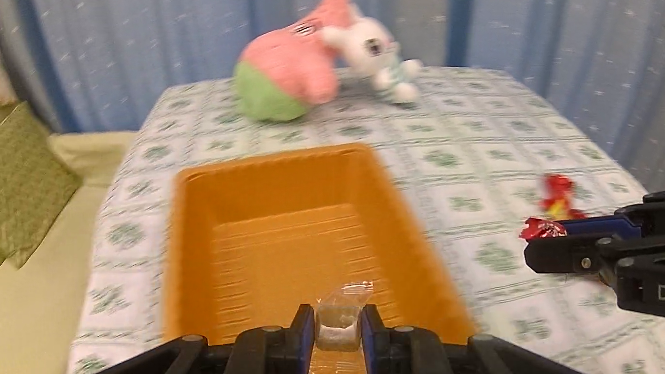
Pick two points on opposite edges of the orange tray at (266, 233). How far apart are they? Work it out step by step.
Real span ≈ 21.7 cm
Edges: (168, 244), (428, 243)
Span in pixels = √((428 − 168)² + (244 − 243)²) = 260 px
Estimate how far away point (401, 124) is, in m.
0.55
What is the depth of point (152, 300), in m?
0.31
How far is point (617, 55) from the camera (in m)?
0.69
